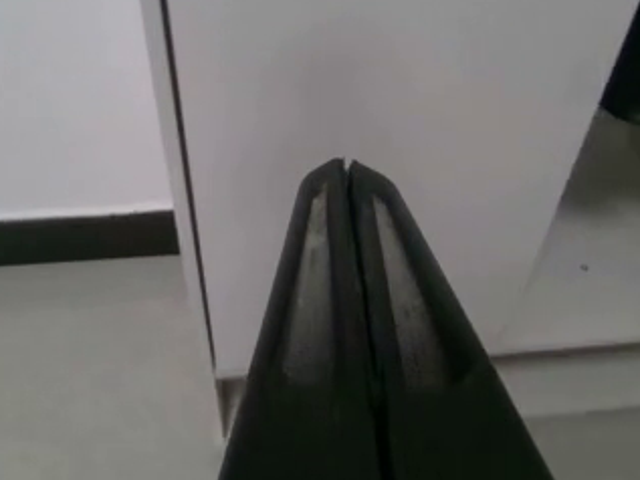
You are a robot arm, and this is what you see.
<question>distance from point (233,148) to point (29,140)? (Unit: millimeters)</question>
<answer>Approximately 399 mm</answer>
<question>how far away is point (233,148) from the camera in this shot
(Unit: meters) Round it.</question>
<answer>Approximately 0.34 m</answer>
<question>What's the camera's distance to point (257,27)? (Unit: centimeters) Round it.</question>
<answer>Approximately 29 cm</answer>
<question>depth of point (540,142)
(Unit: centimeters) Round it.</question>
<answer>Approximately 38 cm</answer>
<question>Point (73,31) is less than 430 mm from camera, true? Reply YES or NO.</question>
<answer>NO</answer>
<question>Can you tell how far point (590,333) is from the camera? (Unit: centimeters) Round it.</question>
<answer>Approximately 58 cm</answer>
